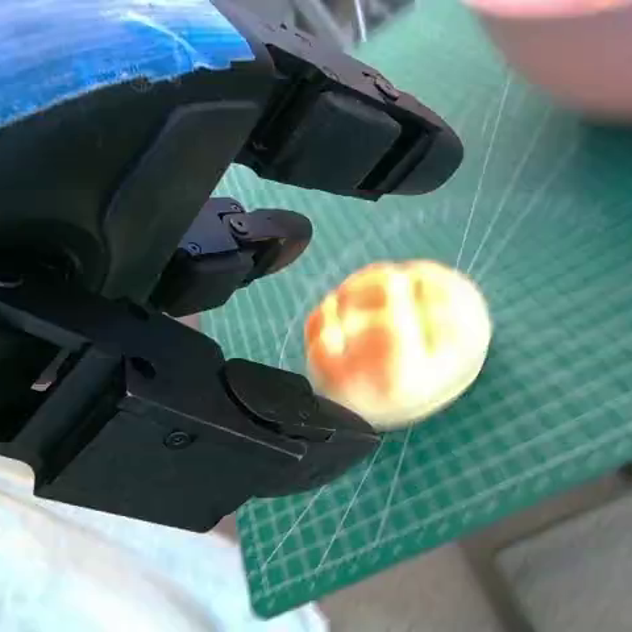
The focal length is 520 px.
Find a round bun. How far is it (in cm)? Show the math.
Position in the image: (399, 342)
Endpoints: (346, 279), (451, 402)
Size in pixels = √((451 - 346)² + (402 - 279)²) = 162 px
Real size ≈ 6.8 cm
Depth = focal length × real size / size in pixels = 520 × 6.8 / 162 = 21.8 cm
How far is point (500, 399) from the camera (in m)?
0.210
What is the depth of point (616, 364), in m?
0.194
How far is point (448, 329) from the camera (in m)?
0.204
